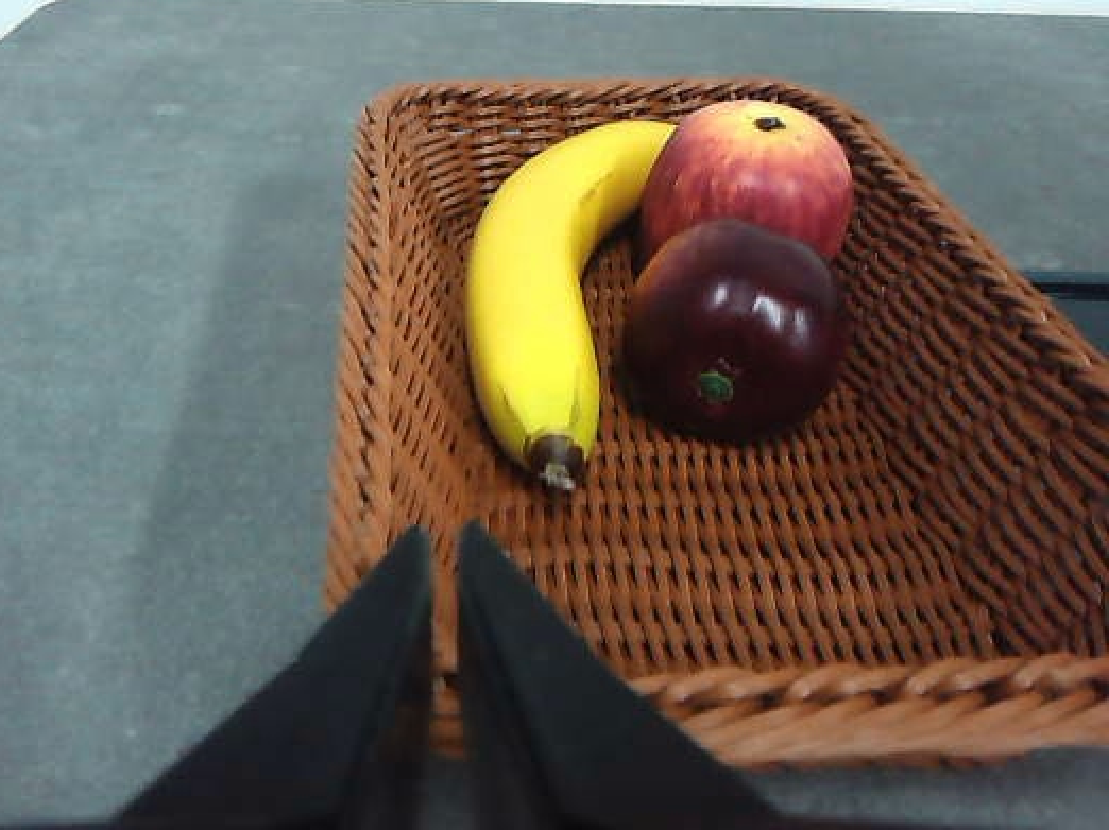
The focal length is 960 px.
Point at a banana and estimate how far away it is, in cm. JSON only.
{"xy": [530, 342], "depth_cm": 27.2}
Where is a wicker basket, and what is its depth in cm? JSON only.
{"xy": [865, 586], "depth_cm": 25.1}
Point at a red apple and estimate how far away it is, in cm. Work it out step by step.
Location: (757, 162)
Endpoints: (646, 183), (850, 177)
Size in the image = sqrt((850 - 646)**2 + (183 - 177)**2) = 204 px
Physical size ~ 6.7 cm
Distance = focal length * physical size / size in the image = 960 * 6.7 / 204 = 31.5 cm
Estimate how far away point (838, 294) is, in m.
0.28
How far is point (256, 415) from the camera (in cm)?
31.5
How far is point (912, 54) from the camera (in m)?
0.62
